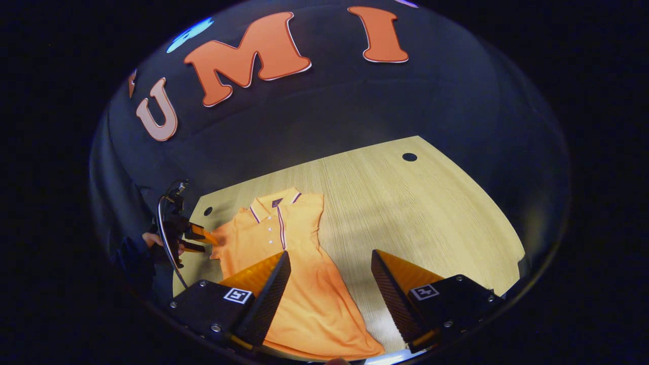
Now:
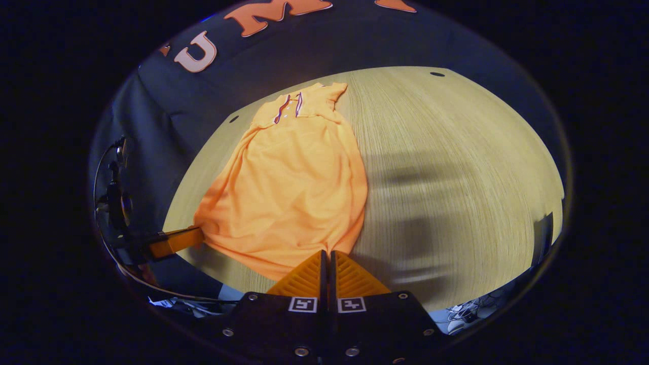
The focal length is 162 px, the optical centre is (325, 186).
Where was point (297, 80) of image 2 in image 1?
[269, 168]
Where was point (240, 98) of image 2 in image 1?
[209, 179]
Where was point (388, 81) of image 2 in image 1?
[365, 188]
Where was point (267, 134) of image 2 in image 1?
hidden
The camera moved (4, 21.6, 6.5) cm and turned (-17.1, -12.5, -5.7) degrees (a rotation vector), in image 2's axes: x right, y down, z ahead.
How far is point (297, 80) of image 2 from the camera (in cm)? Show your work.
Match in image 1: (269, 168)
Lens distortion: too large to triangulate
Estimated depth: about 53.6 cm
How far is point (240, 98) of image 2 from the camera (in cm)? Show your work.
Match in image 1: (209, 179)
Lens distortion: too large to triangulate
Estimated depth: about 60.3 cm
